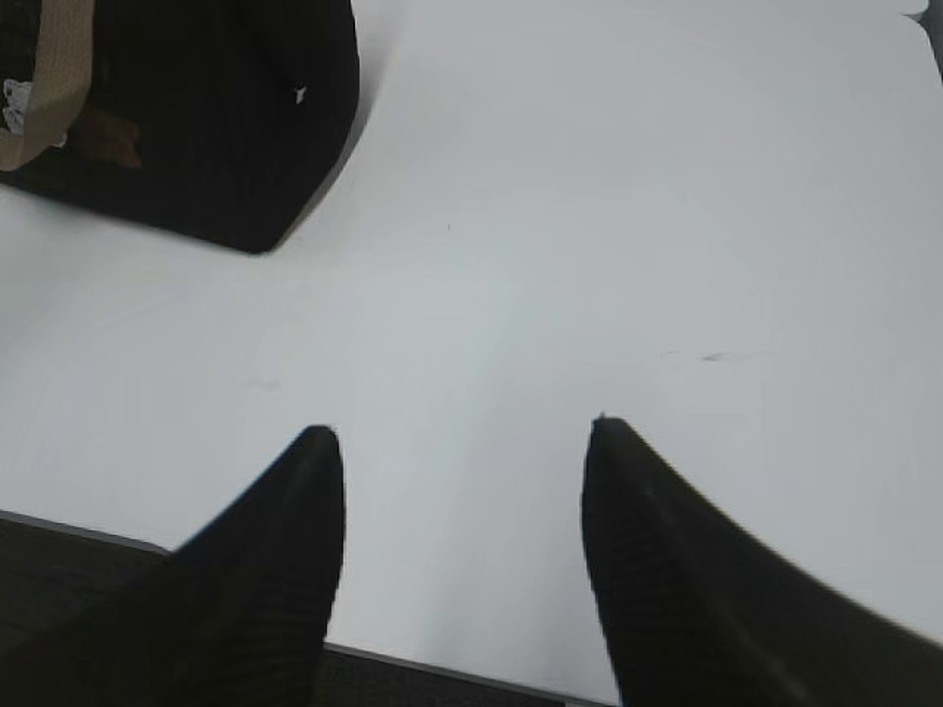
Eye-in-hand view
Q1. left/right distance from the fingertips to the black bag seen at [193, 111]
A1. 0.136 meters left.

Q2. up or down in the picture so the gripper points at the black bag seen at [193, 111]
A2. Up.

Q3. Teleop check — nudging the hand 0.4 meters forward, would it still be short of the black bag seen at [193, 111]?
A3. Nope.

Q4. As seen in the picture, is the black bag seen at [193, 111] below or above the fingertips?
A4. Above.

